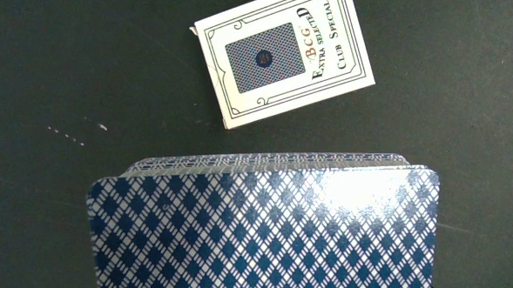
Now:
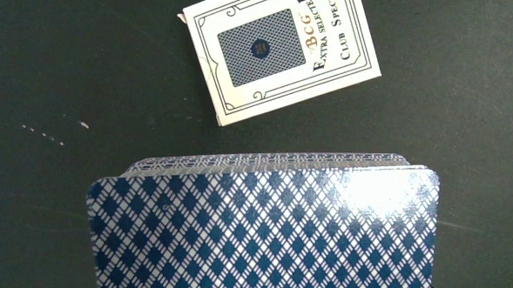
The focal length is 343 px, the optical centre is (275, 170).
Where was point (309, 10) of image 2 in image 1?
[309, 24]
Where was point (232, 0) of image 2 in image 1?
[239, 14]
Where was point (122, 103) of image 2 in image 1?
[138, 107]
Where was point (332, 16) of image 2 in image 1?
[329, 29]
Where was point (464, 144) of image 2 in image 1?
[455, 149]
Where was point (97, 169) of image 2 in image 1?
[114, 168]
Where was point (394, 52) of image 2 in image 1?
[389, 62]
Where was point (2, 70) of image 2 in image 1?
[32, 76]
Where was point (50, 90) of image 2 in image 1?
[74, 95]
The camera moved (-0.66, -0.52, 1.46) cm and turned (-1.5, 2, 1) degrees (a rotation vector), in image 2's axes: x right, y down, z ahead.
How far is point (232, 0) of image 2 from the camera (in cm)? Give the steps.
Match in image 1: (239, 14)
Lens distortion: small
Without the rotation = (239, 14) rotated by (1.5, -2, -1) degrees = (223, 3)
Shift in x = 223 − 232 = -9 px, too small to triangulate
Depth by eye ≈ 17.5 cm
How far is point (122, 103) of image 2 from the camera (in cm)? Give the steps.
Match in image 1: (138, 107)
Lens distortion: small
Without the rotation = (138, 107) rotated by (1.5, -2, -1) degrees = (122, 99)
Shift in y = 99 − 103 = -4 px, too small to triangulate
Depth by eye ≈ 20.9 cm
